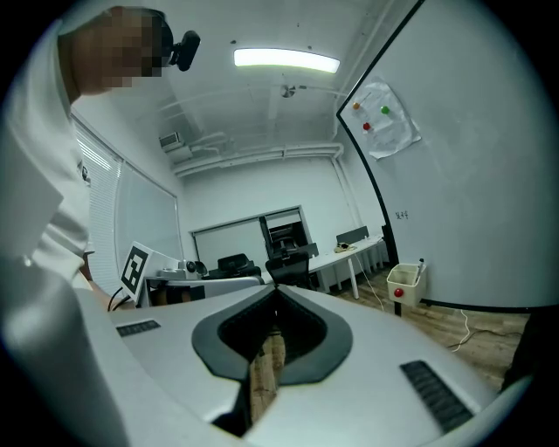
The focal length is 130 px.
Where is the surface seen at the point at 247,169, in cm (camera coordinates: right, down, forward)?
(-63.4, -104.3, 249.0)

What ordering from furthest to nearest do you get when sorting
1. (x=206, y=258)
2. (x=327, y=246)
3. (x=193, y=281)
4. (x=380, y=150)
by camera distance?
(x=327, y=246)
(x=206, y=258)
(x=380, y=150)
(x=193, y=281)

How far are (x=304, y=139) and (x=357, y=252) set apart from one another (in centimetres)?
260.0

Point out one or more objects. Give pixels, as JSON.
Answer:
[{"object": "dark marker", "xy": [421, 263]}, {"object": "bin", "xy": [403, 281]}]

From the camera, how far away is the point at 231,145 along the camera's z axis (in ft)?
6.955

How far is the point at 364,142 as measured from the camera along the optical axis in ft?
1.445

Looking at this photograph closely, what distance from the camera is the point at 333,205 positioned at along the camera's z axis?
2.612 metres

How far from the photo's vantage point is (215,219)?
2272mm

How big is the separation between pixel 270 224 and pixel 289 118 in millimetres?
2246

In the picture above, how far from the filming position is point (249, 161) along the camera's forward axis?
2.307 metres

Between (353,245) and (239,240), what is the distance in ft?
6.745

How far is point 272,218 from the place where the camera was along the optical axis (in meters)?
2.560

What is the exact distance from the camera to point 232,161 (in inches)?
85.81

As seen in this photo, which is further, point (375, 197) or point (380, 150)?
point (375, 197)

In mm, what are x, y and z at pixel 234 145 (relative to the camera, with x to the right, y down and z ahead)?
(-812, -1390, 2126)

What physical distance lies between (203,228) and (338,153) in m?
3.185

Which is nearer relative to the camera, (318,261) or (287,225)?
(318,261)

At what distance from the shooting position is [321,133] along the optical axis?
8.959 ft
